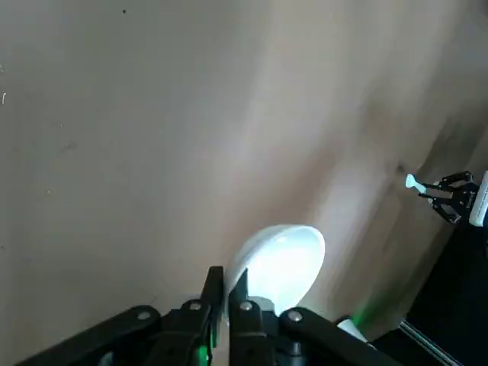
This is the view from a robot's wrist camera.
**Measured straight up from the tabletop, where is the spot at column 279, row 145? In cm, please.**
0.0 cm

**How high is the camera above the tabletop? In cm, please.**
34.7 cm

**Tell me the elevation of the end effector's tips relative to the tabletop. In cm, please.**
24.9 cm

